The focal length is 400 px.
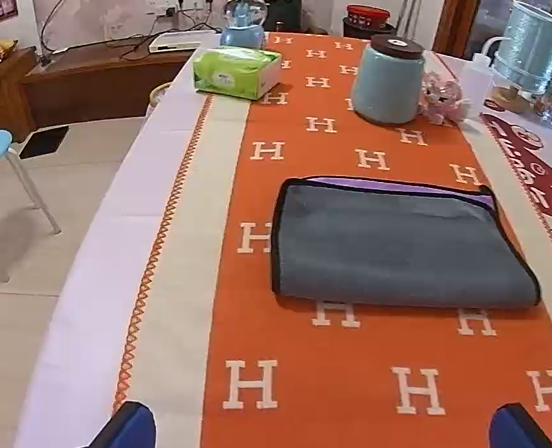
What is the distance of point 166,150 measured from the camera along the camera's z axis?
22.63 inches

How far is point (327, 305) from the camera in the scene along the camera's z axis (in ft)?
1.26

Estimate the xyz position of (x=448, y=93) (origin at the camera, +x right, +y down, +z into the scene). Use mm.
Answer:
(294, -241, 636)

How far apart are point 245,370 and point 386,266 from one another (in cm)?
17.7

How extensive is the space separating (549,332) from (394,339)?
0.19 metres

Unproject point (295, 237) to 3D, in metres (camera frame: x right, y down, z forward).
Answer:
(0.020, 0.014, 0.424)

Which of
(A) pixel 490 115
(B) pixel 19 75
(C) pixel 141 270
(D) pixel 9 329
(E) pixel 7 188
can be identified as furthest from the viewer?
(B) pixel 19 75

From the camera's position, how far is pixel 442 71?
0.90 m

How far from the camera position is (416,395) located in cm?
31.3

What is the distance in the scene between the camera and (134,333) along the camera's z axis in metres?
0.35

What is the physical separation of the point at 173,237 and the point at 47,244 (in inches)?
52.19

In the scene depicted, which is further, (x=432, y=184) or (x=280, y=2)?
(x=280, y=2)

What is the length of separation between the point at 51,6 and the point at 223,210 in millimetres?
2445

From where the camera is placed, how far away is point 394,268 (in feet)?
1.30

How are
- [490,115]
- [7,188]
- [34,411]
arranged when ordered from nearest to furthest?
[34,411], [490,115], [7,188]

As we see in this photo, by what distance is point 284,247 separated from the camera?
404 millimetres

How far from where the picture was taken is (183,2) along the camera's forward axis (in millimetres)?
2031

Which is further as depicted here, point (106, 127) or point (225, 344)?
point (106, 127)

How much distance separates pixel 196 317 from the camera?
0.37 m

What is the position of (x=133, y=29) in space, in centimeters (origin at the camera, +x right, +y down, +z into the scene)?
(-87.6, -120.9, 213.4)

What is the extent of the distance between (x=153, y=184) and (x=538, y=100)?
2.807 feet

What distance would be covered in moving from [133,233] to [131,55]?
73.33 inches
